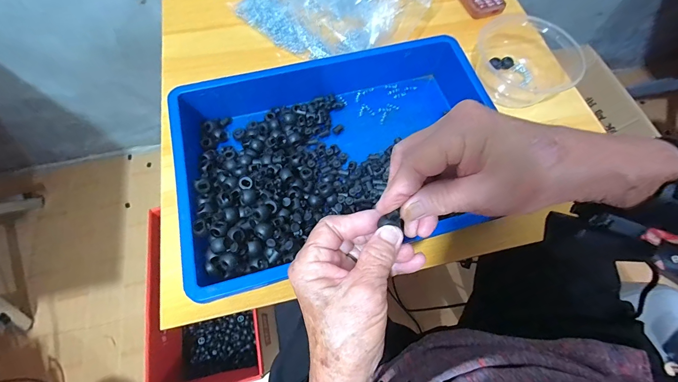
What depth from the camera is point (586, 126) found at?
43.4cm

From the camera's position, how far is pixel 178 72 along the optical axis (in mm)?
435

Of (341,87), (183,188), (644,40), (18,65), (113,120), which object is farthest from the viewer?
(644,40)

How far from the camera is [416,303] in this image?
2.606ft

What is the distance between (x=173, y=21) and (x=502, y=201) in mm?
542

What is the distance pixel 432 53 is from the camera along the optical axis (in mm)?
396

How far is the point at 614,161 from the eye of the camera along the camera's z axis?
171 mm

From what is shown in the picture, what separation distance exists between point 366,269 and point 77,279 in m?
0.939

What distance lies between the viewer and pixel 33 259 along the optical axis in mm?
813

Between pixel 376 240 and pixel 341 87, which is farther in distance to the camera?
pixel 341 87

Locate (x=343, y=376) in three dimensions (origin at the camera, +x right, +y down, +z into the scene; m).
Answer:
(0.003, 0.121, 0.193)

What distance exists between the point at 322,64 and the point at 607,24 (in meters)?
1.150

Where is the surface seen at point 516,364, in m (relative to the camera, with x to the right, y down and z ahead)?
(0.168, 0.164, 0.280)

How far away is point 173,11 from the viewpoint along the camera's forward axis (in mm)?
480

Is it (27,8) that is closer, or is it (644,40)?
(27,8)

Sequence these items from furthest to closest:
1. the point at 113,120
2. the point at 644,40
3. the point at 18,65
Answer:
the point at 644,40
the point at 113,120
the point at 18,65

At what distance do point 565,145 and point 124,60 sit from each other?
0.840 metres

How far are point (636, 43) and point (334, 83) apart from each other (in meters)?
1.283

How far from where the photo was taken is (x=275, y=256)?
28.1 centimetres

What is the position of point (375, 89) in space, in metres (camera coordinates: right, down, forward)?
(0.052, -0.145, 0.423)

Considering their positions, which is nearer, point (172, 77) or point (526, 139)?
point (526, 139)

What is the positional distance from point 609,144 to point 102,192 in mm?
1125

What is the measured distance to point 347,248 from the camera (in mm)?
250
